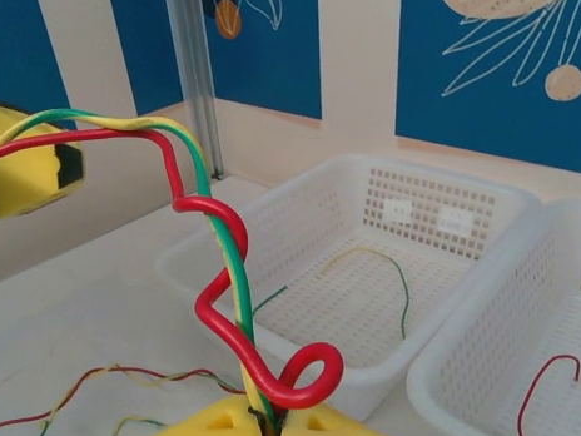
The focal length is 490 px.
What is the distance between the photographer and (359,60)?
2.149 feet

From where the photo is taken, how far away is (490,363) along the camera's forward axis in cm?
41.1

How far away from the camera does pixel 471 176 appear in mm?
590

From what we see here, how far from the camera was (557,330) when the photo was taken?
0.489m

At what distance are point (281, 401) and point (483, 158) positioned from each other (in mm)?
570

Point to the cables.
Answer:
(203, 310)

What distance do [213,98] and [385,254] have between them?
453 millimetres

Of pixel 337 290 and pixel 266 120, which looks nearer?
pixel 337 290

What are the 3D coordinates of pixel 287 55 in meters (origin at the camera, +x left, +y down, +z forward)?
(0.005, -0.237, 0.736)

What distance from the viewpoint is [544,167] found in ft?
1.801

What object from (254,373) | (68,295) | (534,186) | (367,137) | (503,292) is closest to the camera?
(254,373)

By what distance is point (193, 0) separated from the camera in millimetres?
815

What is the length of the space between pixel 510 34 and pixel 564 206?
18.3 cm

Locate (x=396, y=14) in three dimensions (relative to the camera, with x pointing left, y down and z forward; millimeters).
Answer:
(-123, -238, 598)

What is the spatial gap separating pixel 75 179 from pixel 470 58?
47.0 cm

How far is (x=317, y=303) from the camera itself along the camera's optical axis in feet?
1.812

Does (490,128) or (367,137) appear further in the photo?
(367,137)

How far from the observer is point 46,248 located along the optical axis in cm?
76.0
